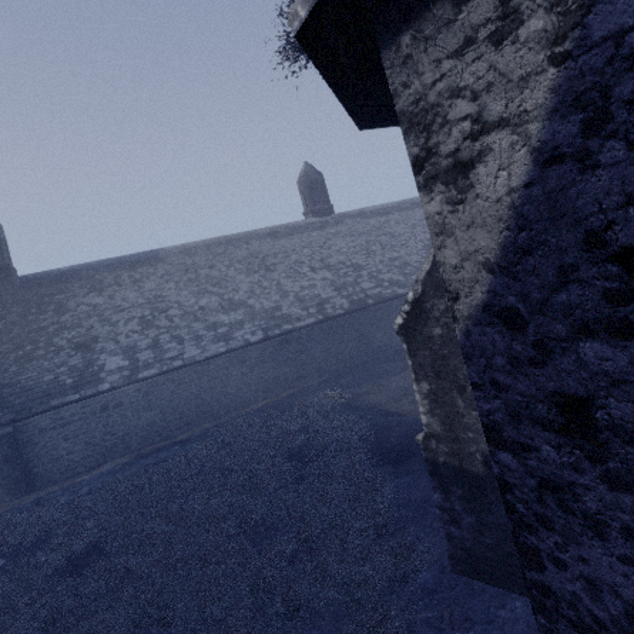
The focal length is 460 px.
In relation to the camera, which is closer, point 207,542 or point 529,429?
point 529,429

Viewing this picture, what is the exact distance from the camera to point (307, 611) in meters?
7.68

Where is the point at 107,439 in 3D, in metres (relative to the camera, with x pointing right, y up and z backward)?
(-8.65, -4.94, -19.95)

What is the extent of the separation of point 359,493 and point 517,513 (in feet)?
24.7

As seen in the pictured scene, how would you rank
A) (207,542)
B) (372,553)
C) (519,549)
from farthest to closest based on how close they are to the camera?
(207,542), (372,553), (519,549)

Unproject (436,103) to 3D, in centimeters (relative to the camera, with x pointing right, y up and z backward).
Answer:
(83, 149, -299)

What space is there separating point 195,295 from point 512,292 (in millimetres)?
22761

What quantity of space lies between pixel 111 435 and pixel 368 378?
11184 millimetres

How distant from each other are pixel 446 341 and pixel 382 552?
13.9ft

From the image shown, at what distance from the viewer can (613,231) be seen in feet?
7.35

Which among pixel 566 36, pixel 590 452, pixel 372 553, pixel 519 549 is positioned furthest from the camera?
pixel 372 553

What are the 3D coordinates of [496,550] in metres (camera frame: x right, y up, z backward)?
(2.63, -3.36, -7.01)

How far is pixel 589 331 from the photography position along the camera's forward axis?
2.54 meters

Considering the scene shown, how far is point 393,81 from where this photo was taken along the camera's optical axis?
329cm

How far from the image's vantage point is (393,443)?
525 inches

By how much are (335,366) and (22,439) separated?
13.8 meters

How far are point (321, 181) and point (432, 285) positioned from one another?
26689 mm

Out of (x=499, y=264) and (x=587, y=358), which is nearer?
(x=587, y=358)

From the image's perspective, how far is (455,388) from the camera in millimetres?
6749

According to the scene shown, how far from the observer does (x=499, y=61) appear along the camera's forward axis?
2.48 m

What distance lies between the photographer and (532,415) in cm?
311

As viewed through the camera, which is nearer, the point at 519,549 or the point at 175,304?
the point at 519,549

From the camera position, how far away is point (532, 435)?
3.17m
